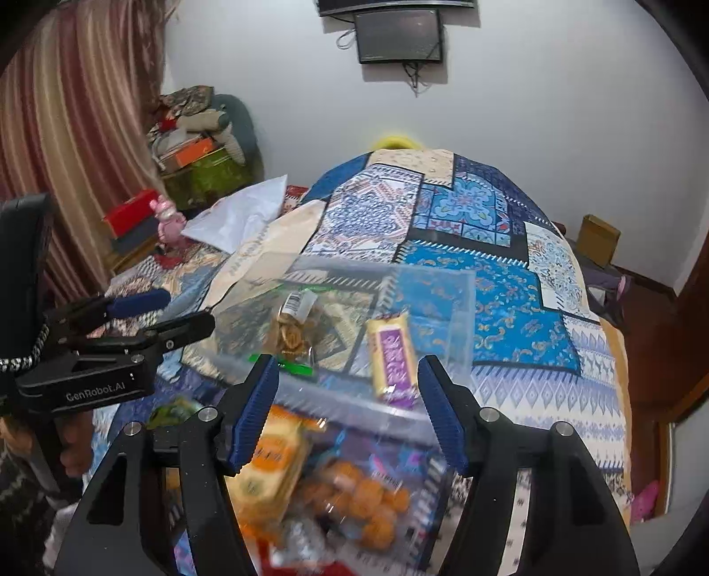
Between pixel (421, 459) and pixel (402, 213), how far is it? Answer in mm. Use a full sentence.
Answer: The distance of pixel (402, 213) from pixel (421, 459) is about 436 mm.
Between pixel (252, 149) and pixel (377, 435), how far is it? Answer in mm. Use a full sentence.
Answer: The distance of pixel (377, 435) from pixel (252, 149) is about 1738 mm.
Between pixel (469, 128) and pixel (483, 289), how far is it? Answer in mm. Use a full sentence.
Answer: The distance of pixel (483, 289) from pixel (469, 128) is about 1139 mm.
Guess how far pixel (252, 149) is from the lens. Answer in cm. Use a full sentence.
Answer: Seen from the camera, pixel (252, 149) lies at a depth of 147.5 cm.
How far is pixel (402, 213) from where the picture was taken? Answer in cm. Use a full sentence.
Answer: Seen from the camera, pixel (402, 213) lies at a depth of 51.3 cm.
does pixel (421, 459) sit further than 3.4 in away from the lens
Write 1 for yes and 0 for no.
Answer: 1
